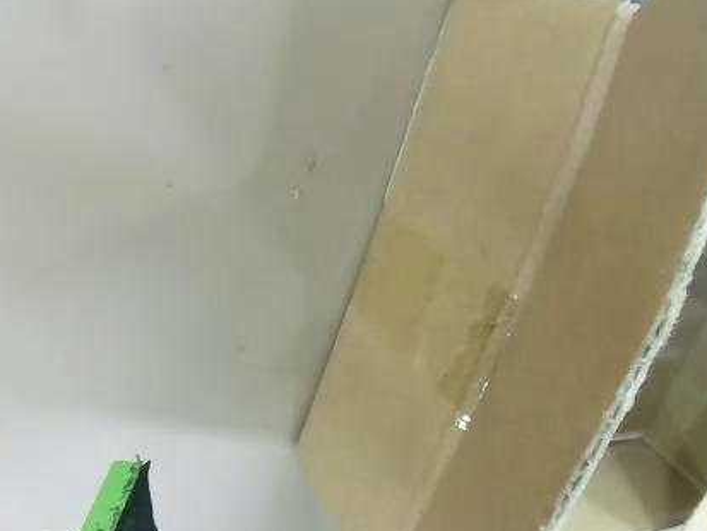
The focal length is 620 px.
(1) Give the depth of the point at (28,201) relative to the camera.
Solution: 8.5 inches
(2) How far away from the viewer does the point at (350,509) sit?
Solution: 9.8 inches
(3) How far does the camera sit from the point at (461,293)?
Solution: 8.4 inches
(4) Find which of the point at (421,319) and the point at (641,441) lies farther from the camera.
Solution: The point at (641,441)
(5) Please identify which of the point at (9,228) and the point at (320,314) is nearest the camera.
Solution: The point at (9,228)
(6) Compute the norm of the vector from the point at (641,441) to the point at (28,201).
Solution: 16.8 inches
